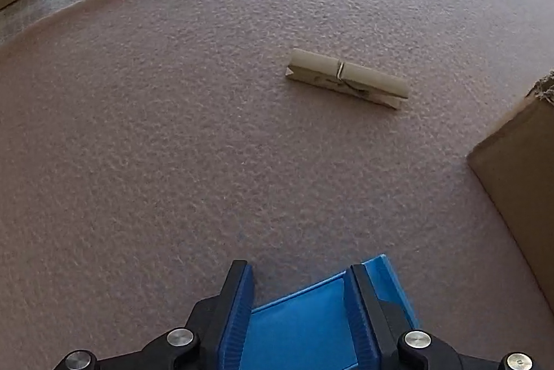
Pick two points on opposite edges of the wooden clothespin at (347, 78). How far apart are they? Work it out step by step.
Physical size ≈ 5.9 cm
Edges: (289, 62), (408, 95)
Apparent size = sqrt((408 - 289)^2 + (95 - 62)^2) = 123 px
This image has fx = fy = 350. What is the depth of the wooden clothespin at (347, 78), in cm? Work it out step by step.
Distance from the camera = focal length * physical size / apparent size = 350 * 5.9 / 123 = 16.8 cm
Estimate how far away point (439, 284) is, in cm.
13.8
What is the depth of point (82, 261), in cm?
11.7
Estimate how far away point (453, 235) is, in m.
0.148
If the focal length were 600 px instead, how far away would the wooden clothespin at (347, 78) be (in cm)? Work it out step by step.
Distance from the camera = focal length * physical size / apparent size = 600 * 5.9 / 123 = 28.8 cm
